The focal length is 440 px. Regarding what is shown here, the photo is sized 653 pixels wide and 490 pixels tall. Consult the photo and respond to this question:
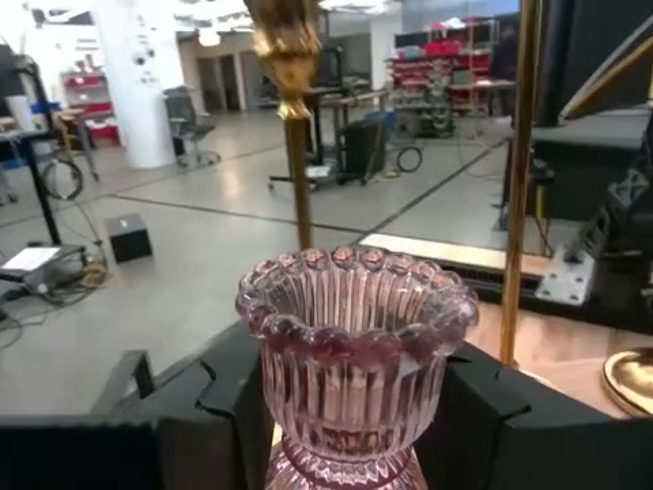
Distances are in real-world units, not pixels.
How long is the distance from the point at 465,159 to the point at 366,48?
2.000 m

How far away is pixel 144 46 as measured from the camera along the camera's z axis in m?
5.123

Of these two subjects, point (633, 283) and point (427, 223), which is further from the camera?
point (427, 223)

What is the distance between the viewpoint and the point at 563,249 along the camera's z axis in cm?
55.3

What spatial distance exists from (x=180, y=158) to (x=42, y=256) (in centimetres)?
313.8

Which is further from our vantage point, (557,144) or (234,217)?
(234,217)

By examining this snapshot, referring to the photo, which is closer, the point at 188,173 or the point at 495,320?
the point at 495,320

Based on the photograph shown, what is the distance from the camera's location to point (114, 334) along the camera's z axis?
2.193 metres

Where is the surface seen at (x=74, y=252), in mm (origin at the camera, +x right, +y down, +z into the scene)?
(-1700, 50, 2837)

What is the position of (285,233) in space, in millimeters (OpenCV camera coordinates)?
(-323, -87, 3341)

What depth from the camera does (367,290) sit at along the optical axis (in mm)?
98

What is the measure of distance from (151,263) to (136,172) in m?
3.074

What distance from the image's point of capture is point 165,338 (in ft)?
6.969

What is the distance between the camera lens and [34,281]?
2.617 meters

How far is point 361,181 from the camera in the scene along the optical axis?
4454mm

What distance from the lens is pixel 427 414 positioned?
3.10 inches

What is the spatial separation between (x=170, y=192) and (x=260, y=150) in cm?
168.7

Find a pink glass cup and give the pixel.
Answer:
(354, 357)
